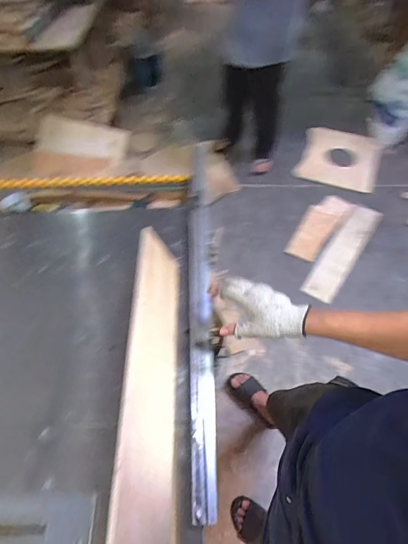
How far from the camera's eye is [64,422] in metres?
0.643

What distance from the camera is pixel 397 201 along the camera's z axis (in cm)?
166.3

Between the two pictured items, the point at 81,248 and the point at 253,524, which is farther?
the point at 253,524

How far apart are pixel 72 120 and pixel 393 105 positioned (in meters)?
1.753

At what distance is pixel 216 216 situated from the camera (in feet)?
5.462

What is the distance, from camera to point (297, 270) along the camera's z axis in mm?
1558

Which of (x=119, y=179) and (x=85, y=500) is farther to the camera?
(x=119, y=179)

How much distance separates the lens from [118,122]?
215.6 cm

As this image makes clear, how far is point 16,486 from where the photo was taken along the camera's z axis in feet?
1.928

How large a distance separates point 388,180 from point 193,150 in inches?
42.65

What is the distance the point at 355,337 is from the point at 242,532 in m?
0.947

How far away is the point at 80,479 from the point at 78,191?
0.772 m

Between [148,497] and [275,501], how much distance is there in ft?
0.586

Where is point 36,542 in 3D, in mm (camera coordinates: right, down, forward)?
(-277, 448, 543)

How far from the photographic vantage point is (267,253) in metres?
1.643

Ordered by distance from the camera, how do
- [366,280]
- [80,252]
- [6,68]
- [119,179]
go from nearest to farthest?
1. [80,252]
2. [119,179]
3. [366,280]
4. [6,68]

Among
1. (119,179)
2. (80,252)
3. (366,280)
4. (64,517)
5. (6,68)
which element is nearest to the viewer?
(64,517)

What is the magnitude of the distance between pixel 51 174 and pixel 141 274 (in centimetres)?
149.7

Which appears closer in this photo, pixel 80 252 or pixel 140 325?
pixel 140 325

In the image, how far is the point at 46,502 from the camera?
577 millimetres

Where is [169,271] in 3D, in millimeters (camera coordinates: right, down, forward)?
(-79, -2, 760)

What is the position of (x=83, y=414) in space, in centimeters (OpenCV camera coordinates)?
(-23.6, 28.0, 64.6)

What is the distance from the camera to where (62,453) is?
24.35 inches
